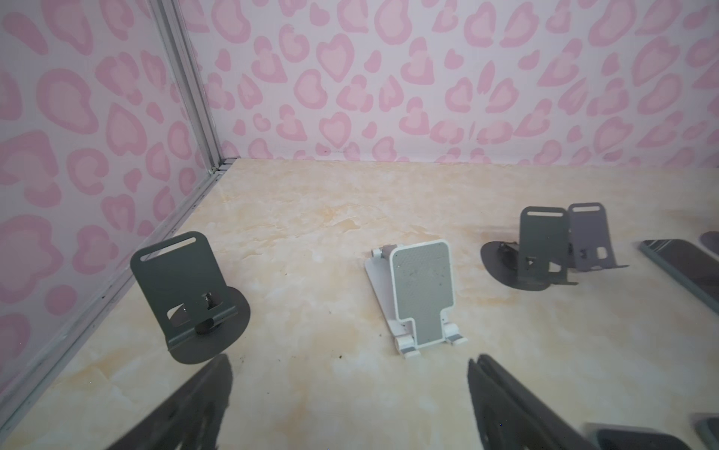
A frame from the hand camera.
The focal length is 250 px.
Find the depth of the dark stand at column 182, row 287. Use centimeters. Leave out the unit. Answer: 22.2
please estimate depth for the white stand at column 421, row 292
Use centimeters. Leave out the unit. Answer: 24.3
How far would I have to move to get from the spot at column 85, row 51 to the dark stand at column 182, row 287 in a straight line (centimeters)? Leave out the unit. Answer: 36.2
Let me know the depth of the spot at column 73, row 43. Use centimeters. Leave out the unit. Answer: 32.4
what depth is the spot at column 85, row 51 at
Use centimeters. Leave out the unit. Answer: 33.9
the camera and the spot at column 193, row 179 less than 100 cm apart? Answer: Yes
